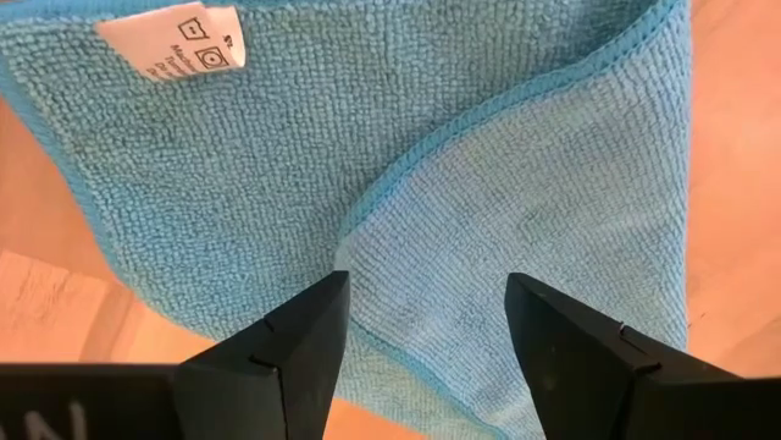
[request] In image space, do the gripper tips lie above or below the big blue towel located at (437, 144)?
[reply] Below.
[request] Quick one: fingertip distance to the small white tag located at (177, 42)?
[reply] 3 inches.
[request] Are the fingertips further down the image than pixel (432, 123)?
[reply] Yes.
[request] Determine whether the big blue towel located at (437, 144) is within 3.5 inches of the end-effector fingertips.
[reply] Yes.
